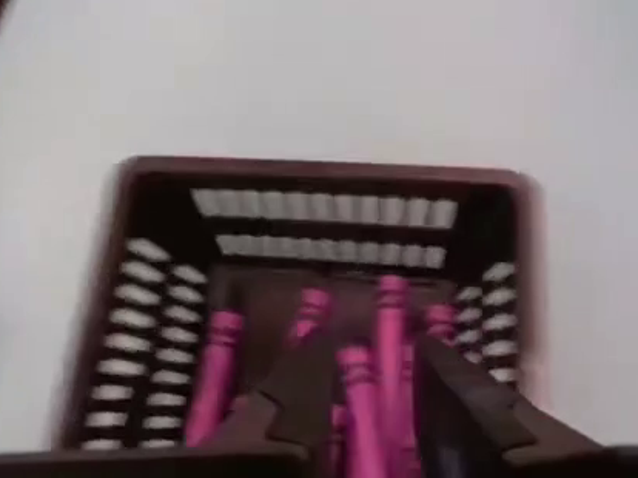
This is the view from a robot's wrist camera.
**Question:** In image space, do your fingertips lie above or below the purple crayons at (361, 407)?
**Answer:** above

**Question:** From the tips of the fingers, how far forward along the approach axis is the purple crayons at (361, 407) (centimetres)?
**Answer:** about 3.0 centimetres

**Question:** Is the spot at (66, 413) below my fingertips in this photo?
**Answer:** yes

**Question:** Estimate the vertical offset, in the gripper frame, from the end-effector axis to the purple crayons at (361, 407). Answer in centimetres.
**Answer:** 3.4 centimetres down

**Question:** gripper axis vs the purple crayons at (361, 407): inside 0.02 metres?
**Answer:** no

